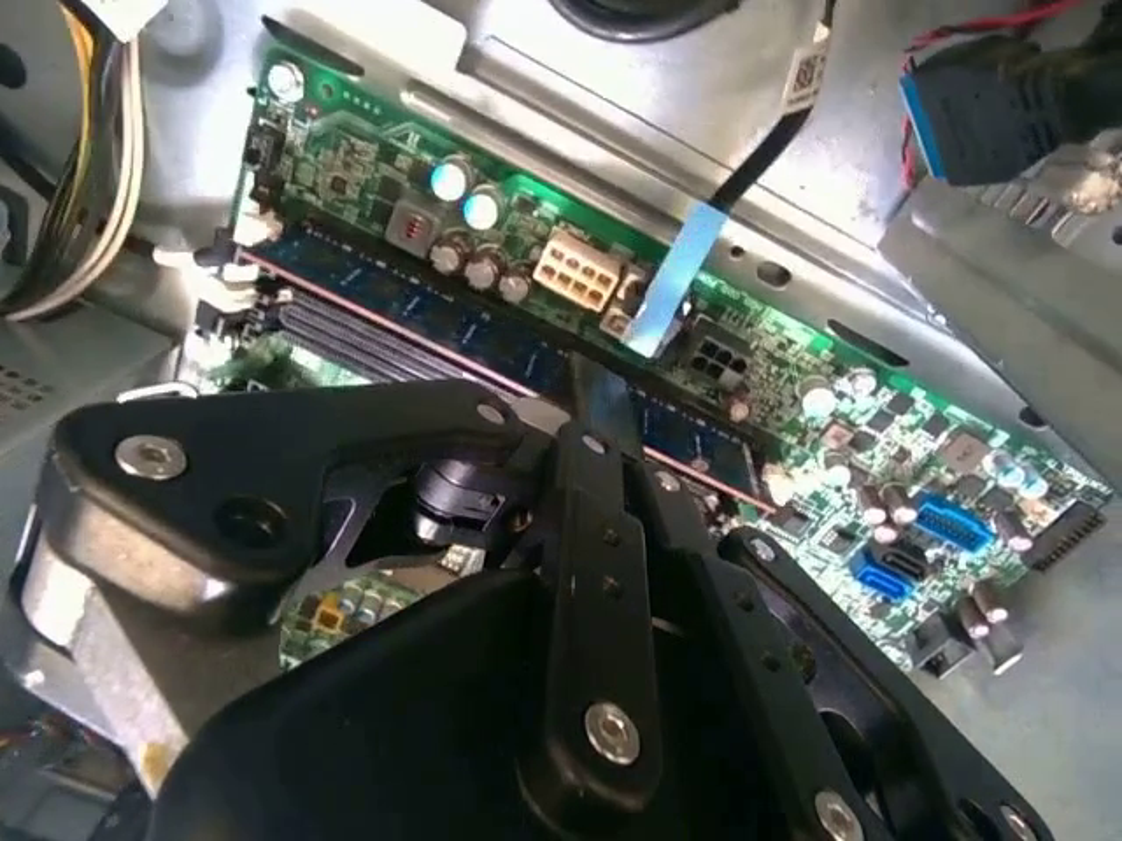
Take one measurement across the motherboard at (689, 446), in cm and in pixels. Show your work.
Physical size ≈ 22.9 cm
Edges: (236, 209), (1006, 612)
Apparent size = √((1006 - 236)² + (612 - 209)²) = 869 px
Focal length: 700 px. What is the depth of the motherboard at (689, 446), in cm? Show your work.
Distance from the camera = focal length × physical size / apparent size = 700 × 22.9 / 869 = 18.4 cm
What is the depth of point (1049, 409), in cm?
10.1
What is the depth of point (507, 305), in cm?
17.0
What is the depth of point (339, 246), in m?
0.164
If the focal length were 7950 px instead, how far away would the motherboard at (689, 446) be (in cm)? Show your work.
Distance from the camera = focal length × physical size / apparent size = 7950 × 22.9 / 869 = 209.5 cm
